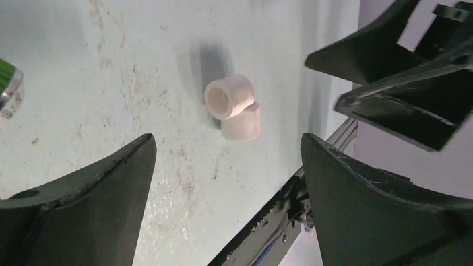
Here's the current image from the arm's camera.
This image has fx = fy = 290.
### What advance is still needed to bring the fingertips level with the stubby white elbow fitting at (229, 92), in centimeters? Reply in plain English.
Along where the gripper points, the separation between its tips and the stubby white elbow fitting at (229, 92) is 7.6 cm.

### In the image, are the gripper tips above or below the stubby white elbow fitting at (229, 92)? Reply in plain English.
The gripper tips appear below the stubby white elbow fitting at (229, 92) in the image.

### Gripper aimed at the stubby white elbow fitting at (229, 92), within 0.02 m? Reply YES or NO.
NO

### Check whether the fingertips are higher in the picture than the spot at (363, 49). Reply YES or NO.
NO.

